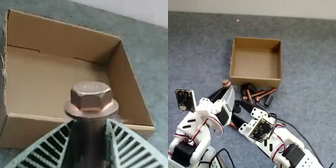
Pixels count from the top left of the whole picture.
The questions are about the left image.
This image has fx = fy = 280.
**Question:** What distance is the surface at (15, 66) from the camera at? Use centimetres. Just the number.
**Answer:** 34.7

**Question:** what is distance of the box near (50, 78) to the camera
Use centimetres. Just the number.
**Answer:** 35.8

**Question:** Estimate how far from the lens the copper bolt near (92, 98) is. Use centimetres. Just the number.
**Answer:** 11.4

**Question:** camera to the surface at (77, 75) longer than camera to the surface at (148, 28)?
**Answer:** No

**Question:** What's the depth of the surface at (144, 70) in this frame? Use centimetres. Just the number.
**Answer:** 46.4

